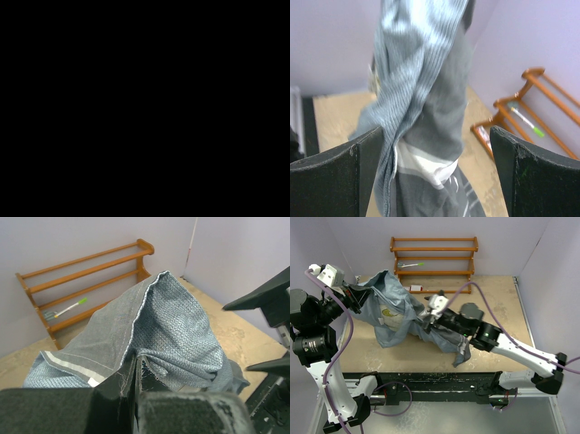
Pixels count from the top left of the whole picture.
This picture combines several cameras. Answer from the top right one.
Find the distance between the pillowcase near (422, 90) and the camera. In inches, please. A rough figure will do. Maybe 6 in.
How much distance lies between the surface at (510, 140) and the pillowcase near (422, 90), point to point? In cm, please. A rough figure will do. Roughly 8 cm.
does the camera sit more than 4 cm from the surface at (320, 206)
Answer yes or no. yes
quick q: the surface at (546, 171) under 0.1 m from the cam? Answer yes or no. yes
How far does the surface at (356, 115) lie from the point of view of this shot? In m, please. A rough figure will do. Estimated at 0.64 m.
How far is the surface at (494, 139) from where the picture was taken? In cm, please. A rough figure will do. The surface at (494, 139) sits about 14 cm away.
